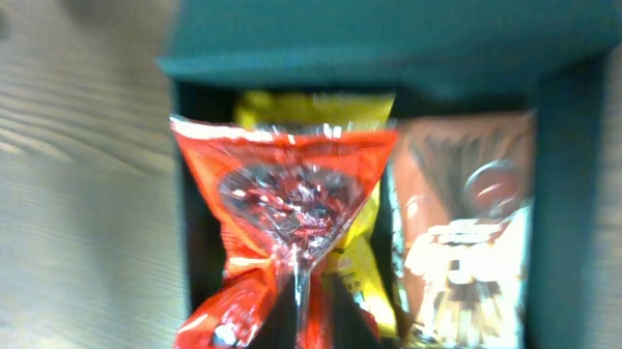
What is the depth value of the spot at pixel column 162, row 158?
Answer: 27.6 cm
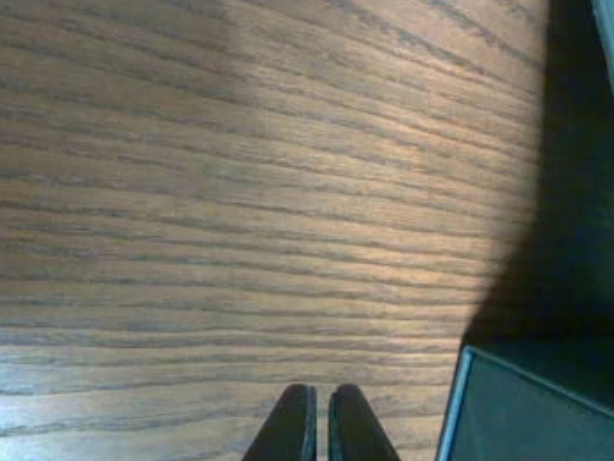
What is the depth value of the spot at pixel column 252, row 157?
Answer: 14.8 cm
